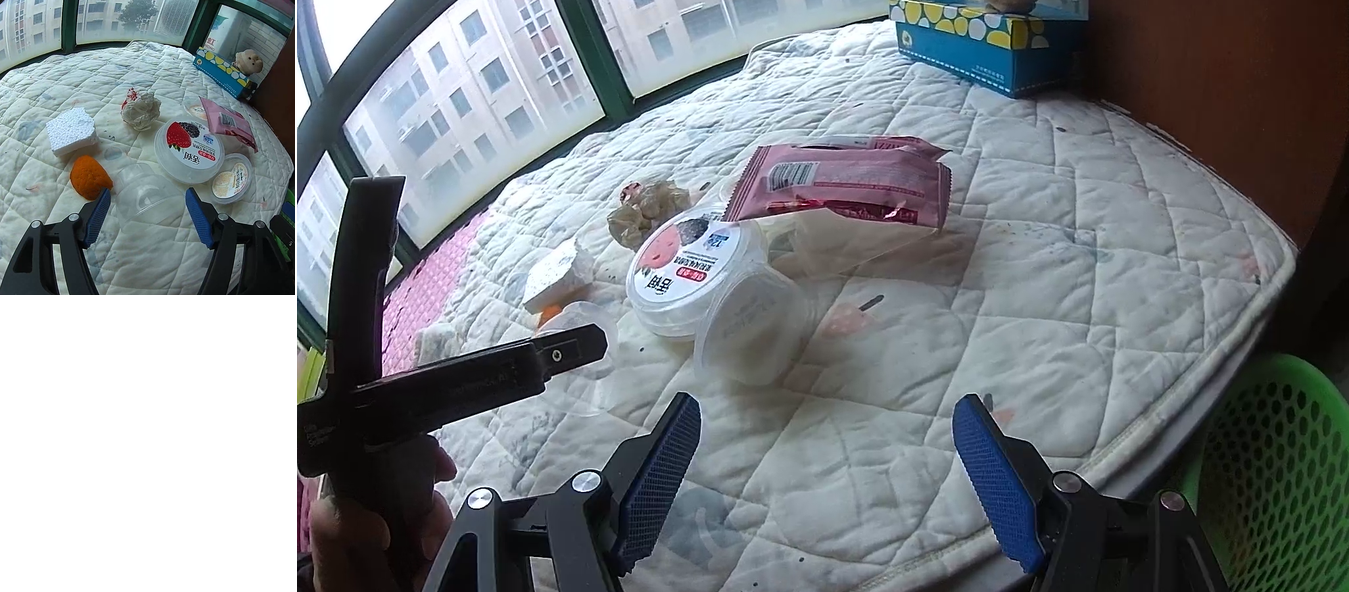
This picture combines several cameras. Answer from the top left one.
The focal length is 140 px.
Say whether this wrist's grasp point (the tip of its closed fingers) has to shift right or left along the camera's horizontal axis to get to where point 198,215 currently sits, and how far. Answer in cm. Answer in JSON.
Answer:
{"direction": "right", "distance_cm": 3.6}

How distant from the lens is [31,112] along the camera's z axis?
184 mm

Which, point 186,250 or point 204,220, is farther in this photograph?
point 186,250

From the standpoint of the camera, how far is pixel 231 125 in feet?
0.60

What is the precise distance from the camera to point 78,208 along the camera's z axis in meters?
0.13

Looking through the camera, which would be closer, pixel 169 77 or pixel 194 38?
pixel 169 77

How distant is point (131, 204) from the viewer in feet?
0.47

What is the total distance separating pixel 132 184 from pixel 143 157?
0.04 m

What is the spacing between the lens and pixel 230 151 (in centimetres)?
22.4

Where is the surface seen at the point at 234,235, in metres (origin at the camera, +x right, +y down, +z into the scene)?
(0.047, 0.047, 0.053)

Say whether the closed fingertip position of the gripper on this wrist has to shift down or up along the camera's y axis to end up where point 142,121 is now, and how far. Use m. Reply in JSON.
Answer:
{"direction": "up", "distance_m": 0.074}

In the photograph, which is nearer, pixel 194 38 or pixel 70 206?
pixel 70 206

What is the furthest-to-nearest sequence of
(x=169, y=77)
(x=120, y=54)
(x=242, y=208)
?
(x=120, y=54) > (x=169, y=77) > (x=242, y=208)

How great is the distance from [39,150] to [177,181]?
0.19 metres

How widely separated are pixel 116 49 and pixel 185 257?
0.59 metres

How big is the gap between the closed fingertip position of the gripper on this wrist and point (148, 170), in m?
0.04

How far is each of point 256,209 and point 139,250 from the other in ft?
0.65

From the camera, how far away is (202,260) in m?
0.11

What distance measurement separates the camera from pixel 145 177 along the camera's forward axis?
0.542 ft

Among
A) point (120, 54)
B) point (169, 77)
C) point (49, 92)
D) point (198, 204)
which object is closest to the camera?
point (198, 204)

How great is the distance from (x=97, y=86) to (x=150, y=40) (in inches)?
19.24

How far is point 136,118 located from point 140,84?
0.15 m

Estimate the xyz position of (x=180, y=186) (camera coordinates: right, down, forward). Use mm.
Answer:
(42, 48, 167)

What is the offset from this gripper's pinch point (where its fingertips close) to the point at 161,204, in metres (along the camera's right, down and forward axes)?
(0.016, 0.023, 0.021)

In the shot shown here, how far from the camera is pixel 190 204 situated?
10.0 centimetres

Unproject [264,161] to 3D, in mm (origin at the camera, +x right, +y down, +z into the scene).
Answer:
(269, 28, 236)

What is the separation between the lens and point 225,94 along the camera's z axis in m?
0.38
